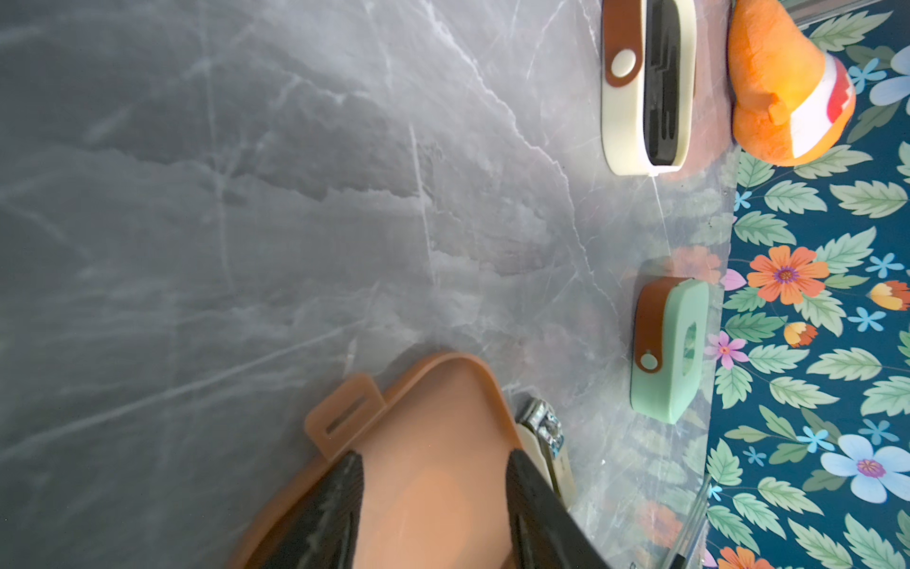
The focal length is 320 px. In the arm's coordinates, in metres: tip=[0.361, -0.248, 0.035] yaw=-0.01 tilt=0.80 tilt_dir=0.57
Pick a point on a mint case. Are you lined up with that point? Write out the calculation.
Mint case: pixel (669, 350)
Spot straight below the gripper: (402, 438)
Offset right in the picture: about 0.228 m
Offset up in the picture: about -0.006 m (measured parallel to the ground, though from here the point appears above the landing spot)
Picture right, in the arm's axes = (cos(yaw), sin(yaw)) = (cos(-0.01), sin(-0.01)) = (1.000, -0.010)
Picture up, in the arm's axes = (-sin(yaw), cos(yaw)) = (0.010, 1.000)
Move = offset right * picture right + offset up * picture up = 0.228 * (1.000, -0.010) + (-0.006) * (0.010, 1.000) = (0.228, -0.008) m
Goal = tip + move = (0.361, -0.248) + (0.228, -0.008) = (0.589, -0.256) m
Distance to move = sqrt(0.228^2 + (-0.008)^2) = 0.228 m
Lined up (within 0.02 m)? 0.228 >= 0.02, so no
